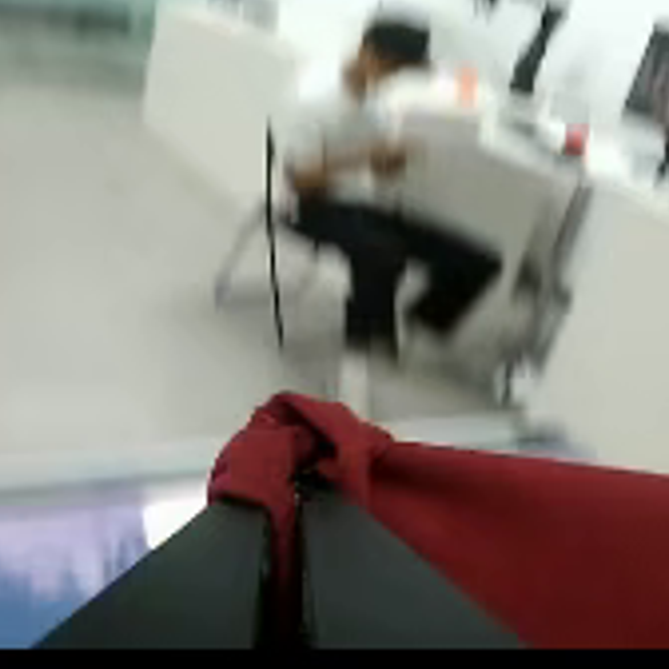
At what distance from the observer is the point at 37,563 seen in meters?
0.959

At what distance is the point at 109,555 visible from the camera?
3.262ft

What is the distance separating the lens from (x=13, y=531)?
0.994m

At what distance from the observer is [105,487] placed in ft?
3.604

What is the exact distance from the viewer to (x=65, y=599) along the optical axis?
922 mm

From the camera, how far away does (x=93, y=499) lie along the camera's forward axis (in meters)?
1.074
